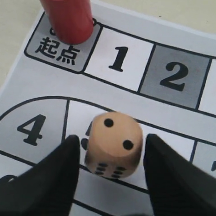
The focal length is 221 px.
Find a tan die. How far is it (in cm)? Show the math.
Pixel: (114, 141)
Edge pixels: (87, 140), (141, 149)
Apparent span = √((141 − 87)² + (149 − 140)²) = 55 px
Physical span ≈ 2.8 cm
Depth = focal length × physical span ÷ apparent span = 221 × 2.8 ÷ 55 = 11.3 cm
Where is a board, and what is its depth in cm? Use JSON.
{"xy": [173, 76], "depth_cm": 17.7}
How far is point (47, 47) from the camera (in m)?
0.18
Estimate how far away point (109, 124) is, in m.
0.11
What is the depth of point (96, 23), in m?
0.19
